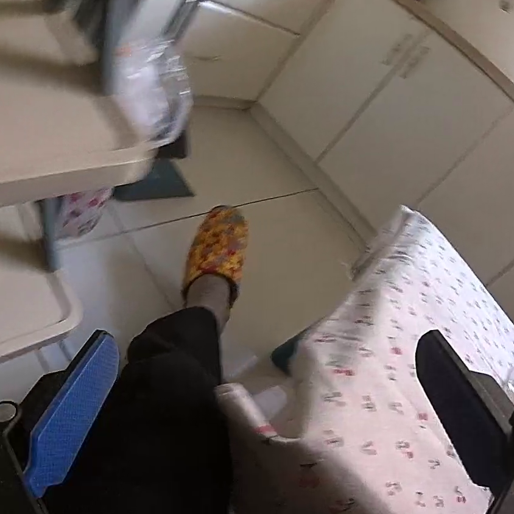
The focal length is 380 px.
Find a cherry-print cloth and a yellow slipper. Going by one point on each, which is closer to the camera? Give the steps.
Cherry-print cloth: pixel (357, 483), depth ≈ 17.6 cm
Yellow slipper: pixel (218, 249), depth ≈ 70.7 cm
Comparison: 17.6 < 70.7
Answer: cherry-print cloth
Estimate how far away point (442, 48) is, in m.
1.029
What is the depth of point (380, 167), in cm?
125.7
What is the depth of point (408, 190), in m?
1.213
